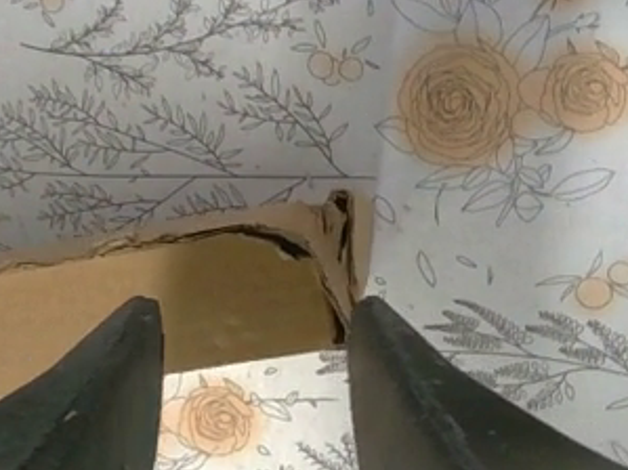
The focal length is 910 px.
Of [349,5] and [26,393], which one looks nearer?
[26,393]

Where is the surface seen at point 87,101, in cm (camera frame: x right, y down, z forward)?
(-8.3, -4.9, 32.6)

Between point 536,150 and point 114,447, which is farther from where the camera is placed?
point 536,150

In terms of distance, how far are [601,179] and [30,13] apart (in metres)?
0.210

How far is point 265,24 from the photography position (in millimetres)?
314

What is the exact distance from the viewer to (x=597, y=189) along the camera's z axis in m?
0.305

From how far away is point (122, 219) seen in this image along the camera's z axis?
1.081 feet

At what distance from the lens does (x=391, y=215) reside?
0.316 meters

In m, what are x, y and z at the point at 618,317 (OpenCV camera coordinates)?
(0.101, 0.027, 0.309)

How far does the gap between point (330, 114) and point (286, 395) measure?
10.1 cm

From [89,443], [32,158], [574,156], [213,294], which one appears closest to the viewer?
[89,443]

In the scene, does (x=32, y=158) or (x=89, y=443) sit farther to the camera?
(x=32, y=158)

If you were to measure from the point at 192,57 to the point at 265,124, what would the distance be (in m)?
0.036

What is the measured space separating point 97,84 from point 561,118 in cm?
16.3

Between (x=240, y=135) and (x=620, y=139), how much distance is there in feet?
0.418

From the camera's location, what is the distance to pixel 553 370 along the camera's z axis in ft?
1.030

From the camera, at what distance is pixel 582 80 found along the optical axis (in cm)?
30.2

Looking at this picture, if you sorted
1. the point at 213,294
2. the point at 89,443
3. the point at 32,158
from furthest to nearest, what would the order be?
1. the point at 32,158
2. the point at 213,294
3. the point at 89,443

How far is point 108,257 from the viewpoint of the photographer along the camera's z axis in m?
0.185

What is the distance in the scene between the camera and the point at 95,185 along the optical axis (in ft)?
1.082

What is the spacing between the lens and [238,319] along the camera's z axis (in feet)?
0.605

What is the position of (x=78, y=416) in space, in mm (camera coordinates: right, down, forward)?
(-24, 18, 91)
